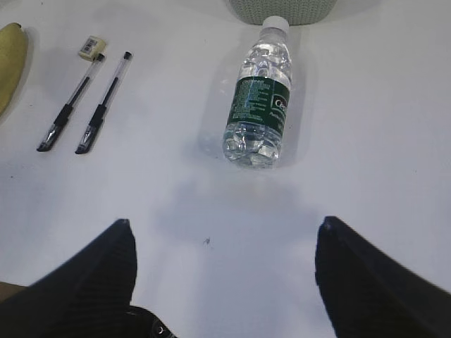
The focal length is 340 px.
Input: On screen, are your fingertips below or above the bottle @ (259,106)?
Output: Below.
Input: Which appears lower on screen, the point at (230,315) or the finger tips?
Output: The point at (230,315).
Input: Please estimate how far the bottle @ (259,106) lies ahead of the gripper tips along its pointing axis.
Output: Roughly 23.4 centimeters.
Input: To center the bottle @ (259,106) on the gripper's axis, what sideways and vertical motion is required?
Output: 4.1 centimeters to the right and 2.5 centimeters down.
